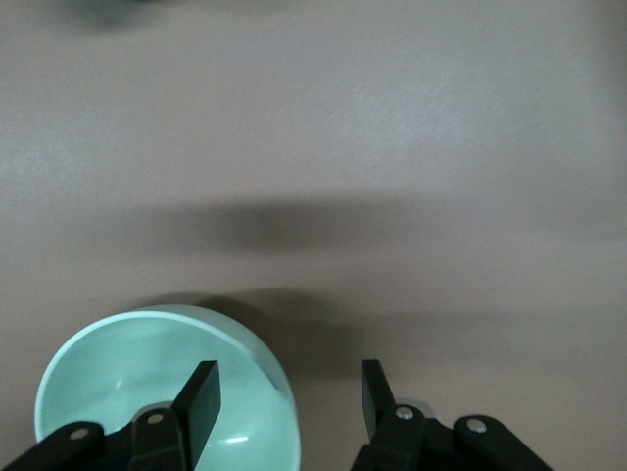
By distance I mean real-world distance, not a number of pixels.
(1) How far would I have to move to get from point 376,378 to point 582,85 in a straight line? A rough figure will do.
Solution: 18 centimetres
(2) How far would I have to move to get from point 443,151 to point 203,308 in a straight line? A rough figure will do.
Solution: 16 centimetres
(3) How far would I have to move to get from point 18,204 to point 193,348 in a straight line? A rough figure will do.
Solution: 14 centimetres
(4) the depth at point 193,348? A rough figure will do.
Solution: 23 centimetres
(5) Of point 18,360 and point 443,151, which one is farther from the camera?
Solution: Point 18,360
